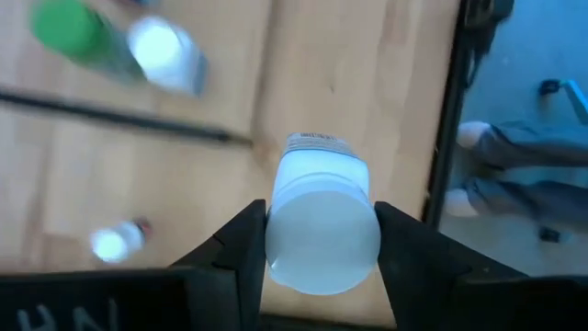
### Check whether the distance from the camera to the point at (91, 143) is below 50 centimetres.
Yes

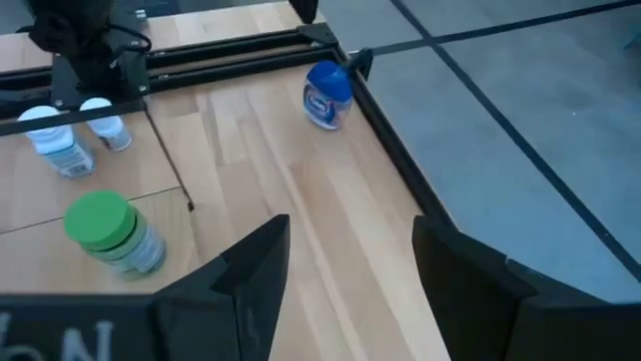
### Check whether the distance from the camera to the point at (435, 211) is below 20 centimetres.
No

